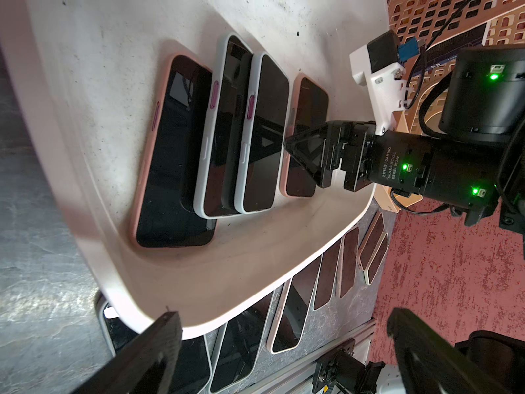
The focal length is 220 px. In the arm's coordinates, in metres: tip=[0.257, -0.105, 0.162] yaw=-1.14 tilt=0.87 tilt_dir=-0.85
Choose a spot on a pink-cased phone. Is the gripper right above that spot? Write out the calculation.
Pink-cased phone: pixel (156, 114)
Where the gripper would land: (162, 232)
Error right in the image ≈ 0.010 m (measured parallel to the ground, though from here the point appears left of the landing spot)
Error up in the image ≈ 0.088 m
Image right, in the arm's axes = (cos(yaw), sin(yaw)) = (cos(-1.14), sin(-1.14)) = (0.418, -0.909)
Image up, in the arm's axes = (-sin(yaw), cos(yaw)) = (0.909, 0.418)
Move = error right · image right + error up · image up = 0.010 · (0.418, -0.909) + 0.088 · (0.909, 0.418) = (0.084, 0.028) m
Goal = tip + move = (0.257, -0.105) + (0.084, 0.028) = (0.341, -0.077) m
Distance to move = √(0.084² + 0.028²) = 0.089 m
Lined up (within 0.02 m)? 0.089 ≥ 0.02, so no
